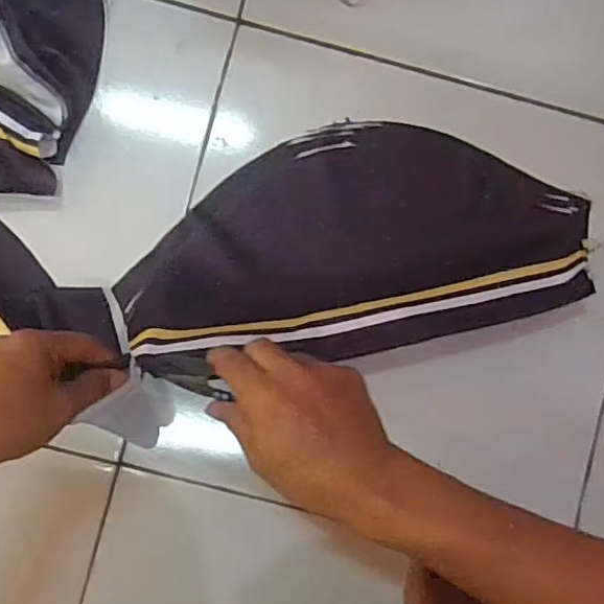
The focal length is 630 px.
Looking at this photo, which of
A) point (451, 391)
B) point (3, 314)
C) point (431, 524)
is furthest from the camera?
point (451, 391)

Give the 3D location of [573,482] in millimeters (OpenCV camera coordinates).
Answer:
(243, 161, 576)

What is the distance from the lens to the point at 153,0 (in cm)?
55.4

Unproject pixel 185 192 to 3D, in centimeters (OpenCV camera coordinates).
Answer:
(-10.2, -9.6, 54.8)

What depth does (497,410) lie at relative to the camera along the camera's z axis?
0.58 meters

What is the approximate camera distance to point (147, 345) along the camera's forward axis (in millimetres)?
470

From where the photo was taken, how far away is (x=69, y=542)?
0.54 metres

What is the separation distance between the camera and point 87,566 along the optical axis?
537 mm

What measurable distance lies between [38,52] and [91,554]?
428 mm

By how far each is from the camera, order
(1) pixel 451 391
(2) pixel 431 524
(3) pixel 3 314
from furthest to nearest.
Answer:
(1) pixel 451 391, (3) pixel 3 314, (2) pixel 431 524

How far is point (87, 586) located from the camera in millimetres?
536

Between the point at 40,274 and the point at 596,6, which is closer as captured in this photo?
the point at 40,274

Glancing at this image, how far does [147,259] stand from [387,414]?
252 millimetres

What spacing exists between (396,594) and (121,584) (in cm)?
23.2

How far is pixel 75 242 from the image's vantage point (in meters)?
0.54

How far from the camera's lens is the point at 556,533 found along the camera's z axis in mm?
354

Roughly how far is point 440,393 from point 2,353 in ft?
1.22

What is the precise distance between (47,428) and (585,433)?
456mm

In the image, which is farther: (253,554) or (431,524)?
(253,554)

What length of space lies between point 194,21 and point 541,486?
1.715 ft

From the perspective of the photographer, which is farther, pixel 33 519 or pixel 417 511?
pixel 33 519

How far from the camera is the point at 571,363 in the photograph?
575mm

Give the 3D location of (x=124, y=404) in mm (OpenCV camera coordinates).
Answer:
(-132, 77, 468)
